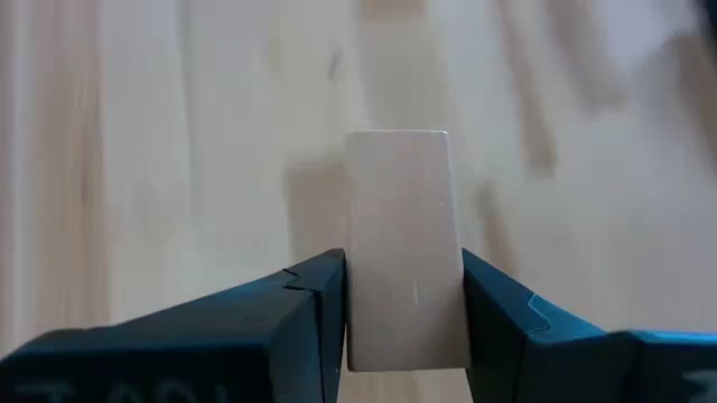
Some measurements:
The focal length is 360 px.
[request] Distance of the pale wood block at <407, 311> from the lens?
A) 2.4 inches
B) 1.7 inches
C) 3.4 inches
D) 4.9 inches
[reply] C) 3.4 inches
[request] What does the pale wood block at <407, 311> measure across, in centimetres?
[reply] 2.8 centimetres
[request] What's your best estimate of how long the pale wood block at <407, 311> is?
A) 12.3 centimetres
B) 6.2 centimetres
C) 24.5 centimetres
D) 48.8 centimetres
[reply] B) 6.2 centimetres
